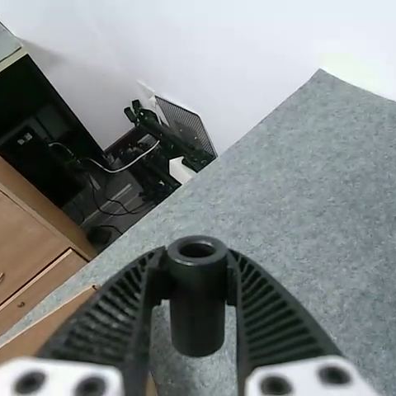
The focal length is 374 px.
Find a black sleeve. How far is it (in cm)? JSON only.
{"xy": [197, 298], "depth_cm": 12.3}
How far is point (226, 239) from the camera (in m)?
0.47
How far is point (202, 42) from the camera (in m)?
0.75
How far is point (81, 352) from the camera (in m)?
0.08
